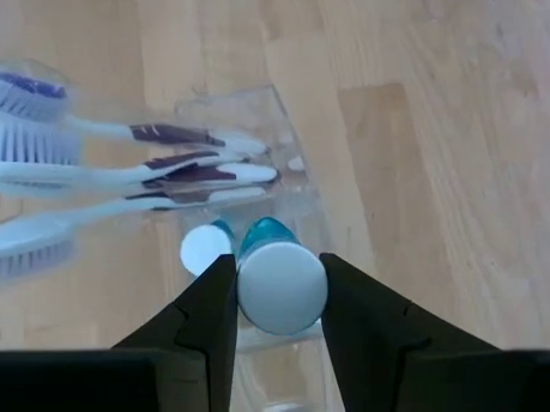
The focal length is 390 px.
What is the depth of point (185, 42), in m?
0.286
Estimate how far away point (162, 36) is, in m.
0.288
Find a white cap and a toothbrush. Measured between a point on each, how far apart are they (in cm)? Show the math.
White cap: at (282, 291), depth ≈ 8.8 cm
Toothbrush: at (8, 96), depth ≈ 10.2 cm
Offset across the image ≈ 8.6 cm
Depth offset = 10.2 − 8.8 = 1.4 cm
Straight-line distance = √(offset across the image² + depth offset²) = √(8.6² + 1.4²) = 8.7 cm
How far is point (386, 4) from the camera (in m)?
0.283
